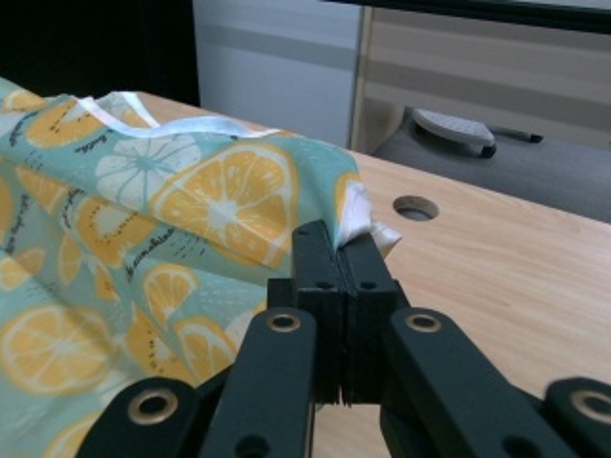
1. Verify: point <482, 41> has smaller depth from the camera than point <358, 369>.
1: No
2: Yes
1
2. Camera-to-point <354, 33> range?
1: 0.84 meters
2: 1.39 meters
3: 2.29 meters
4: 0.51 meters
2
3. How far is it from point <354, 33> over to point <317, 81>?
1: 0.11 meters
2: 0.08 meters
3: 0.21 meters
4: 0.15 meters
3
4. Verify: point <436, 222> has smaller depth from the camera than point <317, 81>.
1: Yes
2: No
1
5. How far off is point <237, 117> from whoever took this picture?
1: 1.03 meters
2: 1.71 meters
2
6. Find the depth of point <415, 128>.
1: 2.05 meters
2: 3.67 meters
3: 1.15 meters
1
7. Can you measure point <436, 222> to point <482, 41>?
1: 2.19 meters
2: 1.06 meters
2
